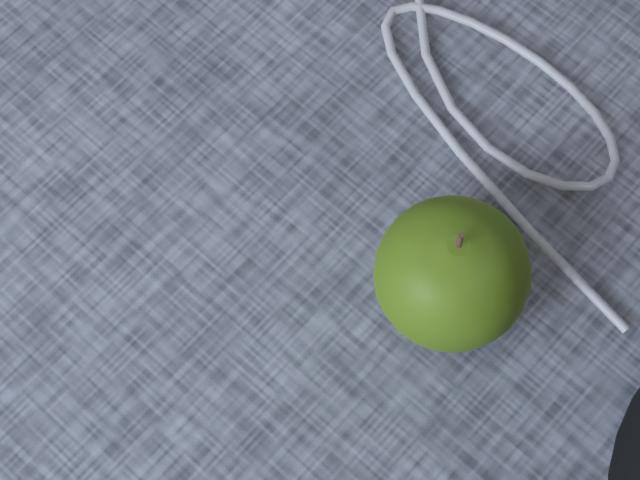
farther target (the spot at x=417, y=227, the spot at x=447, y=14):
the spot at x=447, y=14
farther target (the spot at x=226, y=6, the spot at x=502, y=249):
the spot at x=226, y=6
spatial distance the spot at x=447, y=14 to the spot at x=502, y=249:
156 millimetres
measured depth of the spot at x=212, y=355:
535 millimetres
the spot at x=482, y=399 camera range:
525 millimetres
straight-line distance the spot at x=549, y=362 to the spot at x=482, y=399:
34 millimetres
the spot at x=549, y=362 distance from viewpoint:
531 millimetres
straight-line distance the spot at x=226, y=6 to the spot at x=417, y=227:
177 millimetres
